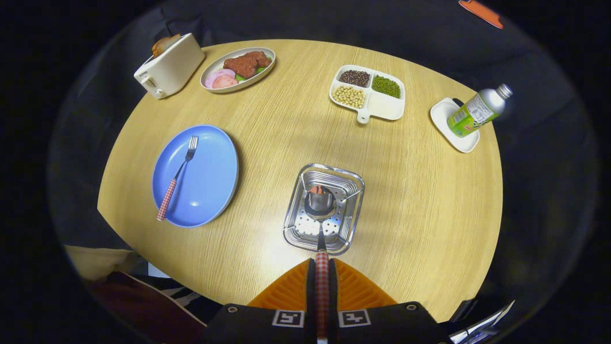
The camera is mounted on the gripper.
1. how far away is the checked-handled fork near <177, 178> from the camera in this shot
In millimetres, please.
301 mm
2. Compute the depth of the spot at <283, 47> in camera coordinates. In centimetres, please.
41.6 cm
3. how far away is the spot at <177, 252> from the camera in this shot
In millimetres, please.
264 mm
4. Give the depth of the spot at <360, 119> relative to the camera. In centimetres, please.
29.6 cm
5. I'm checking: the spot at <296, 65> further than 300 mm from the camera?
Yes
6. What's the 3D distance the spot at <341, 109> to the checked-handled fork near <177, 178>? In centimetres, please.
34.4 cm
